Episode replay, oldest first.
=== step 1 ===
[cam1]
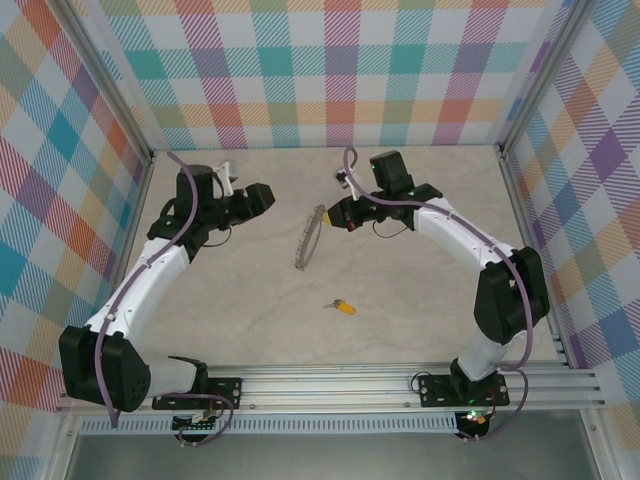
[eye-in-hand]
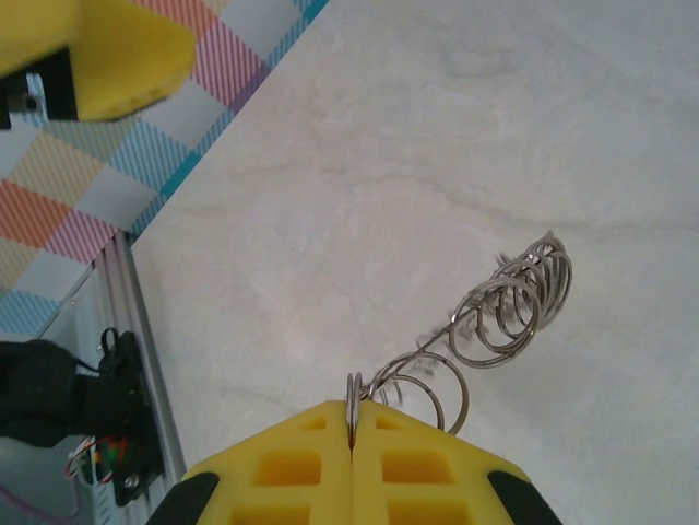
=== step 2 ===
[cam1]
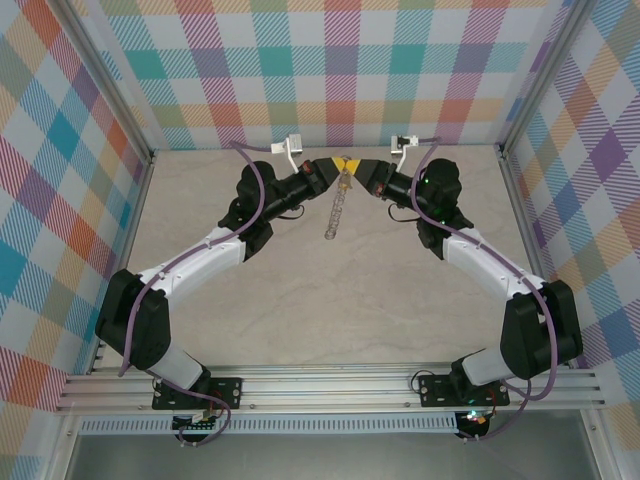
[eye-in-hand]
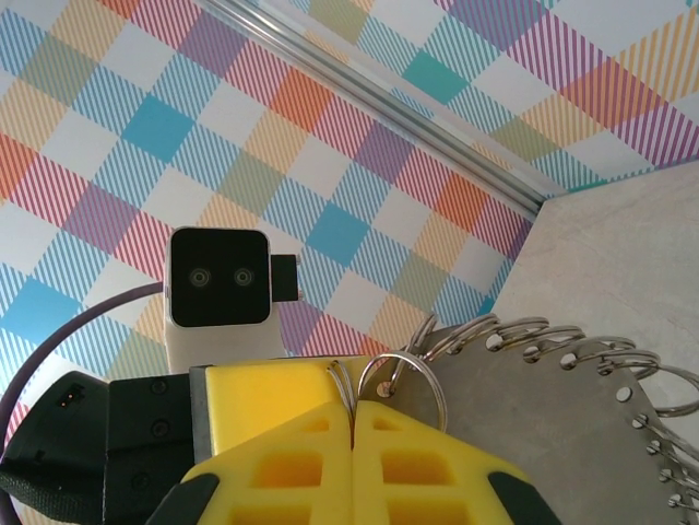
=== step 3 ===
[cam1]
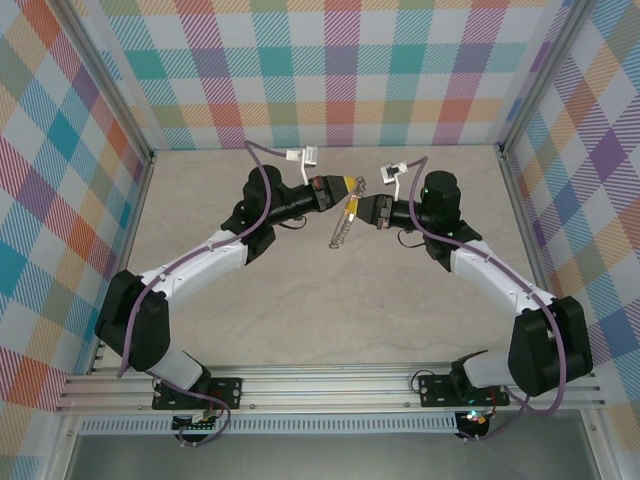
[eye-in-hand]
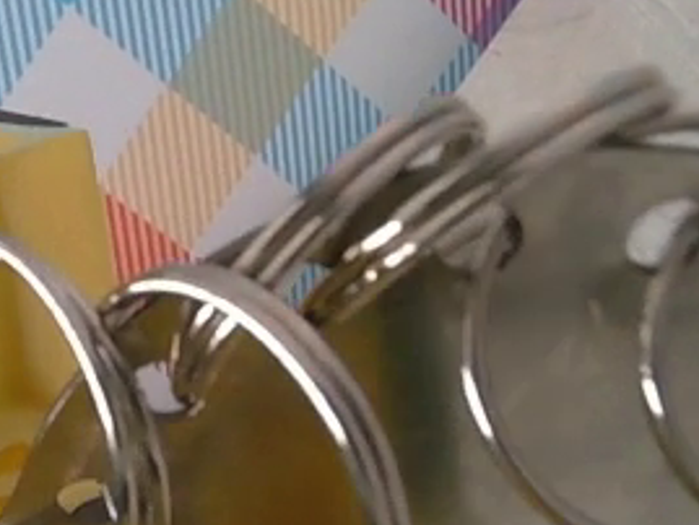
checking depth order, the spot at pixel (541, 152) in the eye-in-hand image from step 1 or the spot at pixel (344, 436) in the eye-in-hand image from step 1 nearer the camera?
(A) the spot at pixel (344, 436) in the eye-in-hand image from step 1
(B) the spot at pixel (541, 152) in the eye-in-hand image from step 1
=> A
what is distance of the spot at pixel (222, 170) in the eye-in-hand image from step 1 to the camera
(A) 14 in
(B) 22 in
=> B
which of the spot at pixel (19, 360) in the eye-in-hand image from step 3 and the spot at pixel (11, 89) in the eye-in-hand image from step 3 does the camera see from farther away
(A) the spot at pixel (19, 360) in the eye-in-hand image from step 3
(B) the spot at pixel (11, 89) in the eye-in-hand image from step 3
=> B
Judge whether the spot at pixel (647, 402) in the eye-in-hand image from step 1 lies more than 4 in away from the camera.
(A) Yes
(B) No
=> A
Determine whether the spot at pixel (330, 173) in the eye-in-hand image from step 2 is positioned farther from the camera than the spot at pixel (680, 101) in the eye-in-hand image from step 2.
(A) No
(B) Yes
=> B
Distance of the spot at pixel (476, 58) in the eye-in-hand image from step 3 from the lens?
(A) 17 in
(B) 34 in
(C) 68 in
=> B
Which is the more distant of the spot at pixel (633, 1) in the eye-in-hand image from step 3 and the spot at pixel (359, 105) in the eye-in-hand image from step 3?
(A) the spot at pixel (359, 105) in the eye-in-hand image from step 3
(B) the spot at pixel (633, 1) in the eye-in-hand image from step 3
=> A
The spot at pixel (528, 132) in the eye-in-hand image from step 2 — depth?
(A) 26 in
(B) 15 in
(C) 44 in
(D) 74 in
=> A
